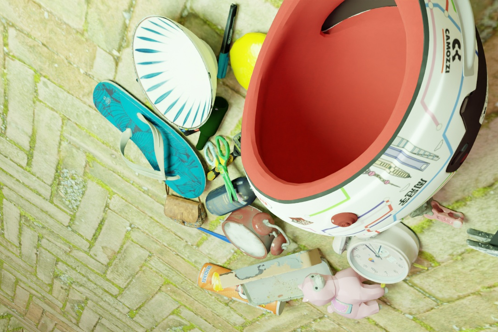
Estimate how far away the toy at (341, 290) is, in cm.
79.7
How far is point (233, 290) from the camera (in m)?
0.980
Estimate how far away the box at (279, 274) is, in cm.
87.5
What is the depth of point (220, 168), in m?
0.772
